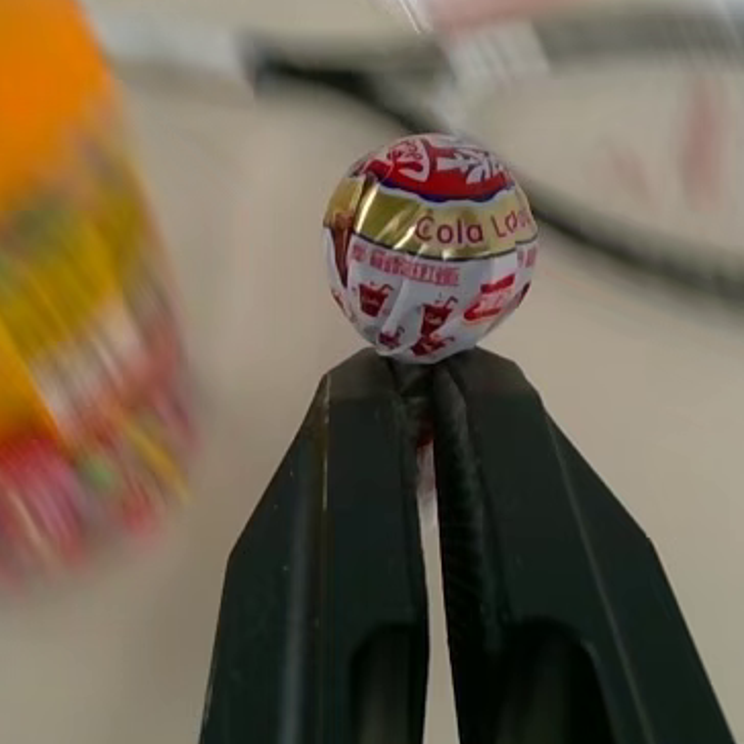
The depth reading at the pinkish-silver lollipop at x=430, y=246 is 3 inches.
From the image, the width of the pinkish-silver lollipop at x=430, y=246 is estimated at 1 inch.
